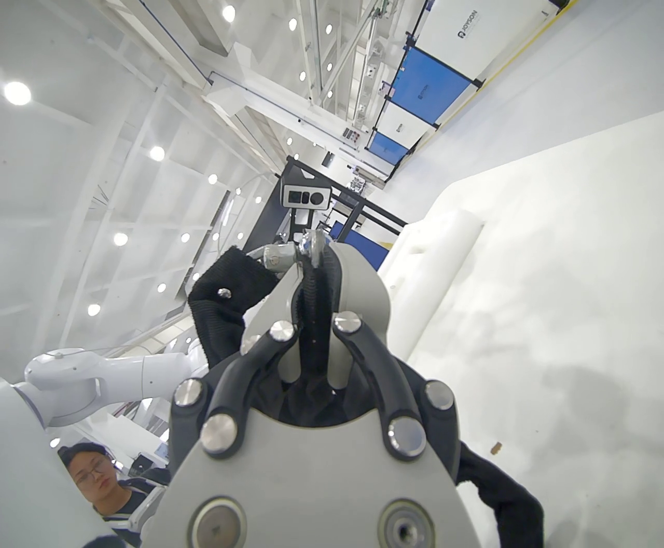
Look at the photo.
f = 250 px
[request] In three-dimensional space, how far apart are the spot at pixel (x=553, y=81) and the spot at pixel (x=230, y=17)?
[reply] about 4.08 m
[request] Check if the spot at pixel (x=474, y=287) is closer to camera than the spot at pixel (x=105, y=203). Reply YES or NO.
[reply] YES
[request] What's the z-distance of the spot at pixel (x=288, y=141) from the camera?
[reply] about 5.57 m
[request] i need the depth for the spot at pixel (x=268, y=179)
[reply] about 6.14 m
[request] Please estimate how far the spot at pixel (x=474, y=287) lies from the spot at pixel (x=268, y=179).
[reply] about 6.39 m
[request] How much distance separates the camera from the spot at pixel (x=230, y=17)?
[reply] about 3.30 m
[request] the spot at pixel (x=553, y=81) vs the spot at pixel (x=571, y=470), which is further away
[reply] the spot at pixel (x=553, y=81)
[request] From the spot at pixel (x=105, y=203), how far is the spot at pixel (x=288, y=141)?
[reply] about 3.69 m
